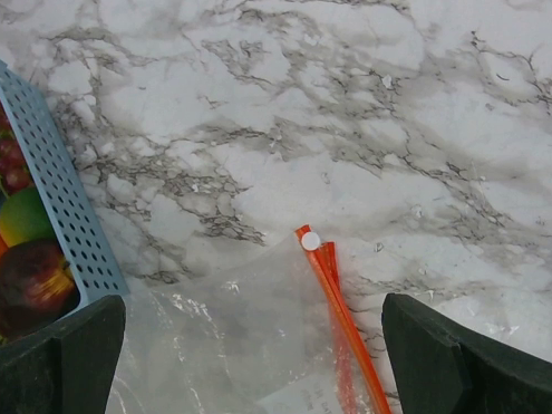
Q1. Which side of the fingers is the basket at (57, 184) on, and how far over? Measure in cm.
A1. Best guess: 19.2cm to the left.

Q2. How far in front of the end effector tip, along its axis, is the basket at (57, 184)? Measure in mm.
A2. About 229mm, forward only.

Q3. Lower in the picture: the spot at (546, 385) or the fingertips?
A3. In the picture, the spot at (546, 385) appears lower than the fingertips.

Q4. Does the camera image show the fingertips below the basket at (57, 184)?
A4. Yes.

